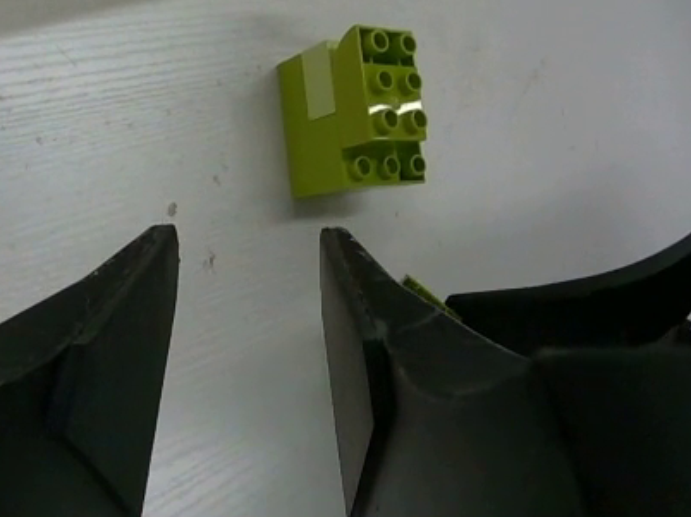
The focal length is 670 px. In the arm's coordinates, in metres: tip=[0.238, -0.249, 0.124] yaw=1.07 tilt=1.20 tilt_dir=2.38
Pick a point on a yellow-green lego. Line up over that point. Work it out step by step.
Yellow-green lego: at (351, 93)
Where the gripper would land: (89, 276)
Error right in the image ≈ 0.087 m
Error up in the image ≈ 0.073 m
Image right, in the arm's axes = (cos(yaw), sin(yaw)) = (cos(1.07), sin(1.07)) = (0.480, 0.877)
Image up, in the arm's axes = (-sin(yaw), cos(yaw)) = (-0.877, 0.480)
Move = error right · image right + error up · image up = 0.087 · (0.480, 0.877) + 0.073 · (-0.877, 0.480) = (-0.022, 0.111) m
Target = tip + move = (0.238, -0.249) + (-0.022, 0.111) = (0.216, -0.138) m
Length of the move = √((-0.022)² + 0.111²) = 0.113 m
Lined up before moving (within 0.02 m)? 0.113 ≥ 0.02, so no
